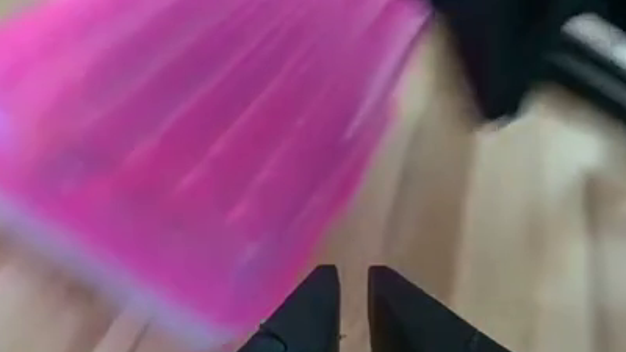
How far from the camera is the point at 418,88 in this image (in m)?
0.344

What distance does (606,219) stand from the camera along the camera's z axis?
0.349 meters

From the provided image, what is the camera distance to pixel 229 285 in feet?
0.480

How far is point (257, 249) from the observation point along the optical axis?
0.497 ft

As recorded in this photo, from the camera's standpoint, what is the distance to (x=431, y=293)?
24.5cm

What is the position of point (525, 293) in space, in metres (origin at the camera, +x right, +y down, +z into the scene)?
(0.115, 0.064, 0.272)

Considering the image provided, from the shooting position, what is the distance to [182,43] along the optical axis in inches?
7.15

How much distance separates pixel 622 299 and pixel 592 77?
220 mm

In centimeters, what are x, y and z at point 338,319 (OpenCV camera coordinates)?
(0.5, 2.6, 9.0)

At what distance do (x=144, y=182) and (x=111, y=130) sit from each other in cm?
1.9

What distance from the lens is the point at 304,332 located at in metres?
0.073

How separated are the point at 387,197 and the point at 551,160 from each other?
0.533 feet

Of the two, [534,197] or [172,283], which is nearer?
[172,283]

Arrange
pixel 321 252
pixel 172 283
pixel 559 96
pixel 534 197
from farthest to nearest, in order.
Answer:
pixel 559 96 → pixel 534 197 → pixel 321 252 → pixel 172 283

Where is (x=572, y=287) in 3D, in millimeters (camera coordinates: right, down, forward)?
(151, 65, 291)

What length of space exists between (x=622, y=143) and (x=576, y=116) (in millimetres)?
48

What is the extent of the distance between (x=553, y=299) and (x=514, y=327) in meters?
0.041

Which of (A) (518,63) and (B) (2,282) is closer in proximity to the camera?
(A) (518,63)

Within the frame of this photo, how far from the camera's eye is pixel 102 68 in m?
0.162

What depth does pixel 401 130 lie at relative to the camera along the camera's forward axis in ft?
1.016

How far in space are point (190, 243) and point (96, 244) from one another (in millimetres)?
28

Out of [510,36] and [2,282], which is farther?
[2,282]

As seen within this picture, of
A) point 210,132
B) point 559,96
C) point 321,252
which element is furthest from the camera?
point 559,96
